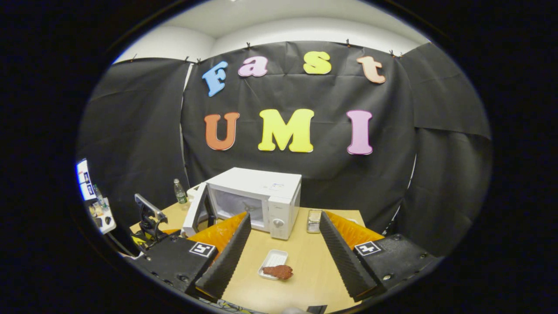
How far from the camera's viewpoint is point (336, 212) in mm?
692

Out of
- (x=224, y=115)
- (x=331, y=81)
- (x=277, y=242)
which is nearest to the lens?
(x=277, y=242)

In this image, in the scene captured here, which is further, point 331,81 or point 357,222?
point 331,81

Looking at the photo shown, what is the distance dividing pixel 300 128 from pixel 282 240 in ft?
2.31

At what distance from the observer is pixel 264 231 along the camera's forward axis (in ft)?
1.80

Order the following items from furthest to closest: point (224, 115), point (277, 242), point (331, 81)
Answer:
point (224, 115), point (331, 81), point (277, 242)

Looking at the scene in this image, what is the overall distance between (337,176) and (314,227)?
399mm

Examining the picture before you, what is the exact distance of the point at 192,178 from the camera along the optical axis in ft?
3.74

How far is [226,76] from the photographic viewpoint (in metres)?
0.86

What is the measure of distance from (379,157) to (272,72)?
955mm

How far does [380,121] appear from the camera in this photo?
65.9 centimetres

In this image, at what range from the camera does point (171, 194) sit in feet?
2.79

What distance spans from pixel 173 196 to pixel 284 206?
3.351 feet

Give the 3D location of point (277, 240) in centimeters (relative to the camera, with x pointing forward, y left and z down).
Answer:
(49.8, 1.5, 38.3)

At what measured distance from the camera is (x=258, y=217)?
0.60 meters

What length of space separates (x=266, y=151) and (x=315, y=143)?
32.0 cm

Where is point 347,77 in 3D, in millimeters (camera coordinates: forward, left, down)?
(671, -436, -613)

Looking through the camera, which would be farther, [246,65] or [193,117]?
[193,117]

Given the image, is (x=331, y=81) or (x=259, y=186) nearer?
(x=259, y=186)

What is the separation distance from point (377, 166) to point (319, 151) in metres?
0.40

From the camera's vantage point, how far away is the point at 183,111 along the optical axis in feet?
3.35

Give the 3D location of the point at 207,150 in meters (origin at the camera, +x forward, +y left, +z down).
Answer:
(1.017, 0.595, -0.091)

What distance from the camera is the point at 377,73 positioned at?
585 millimetres
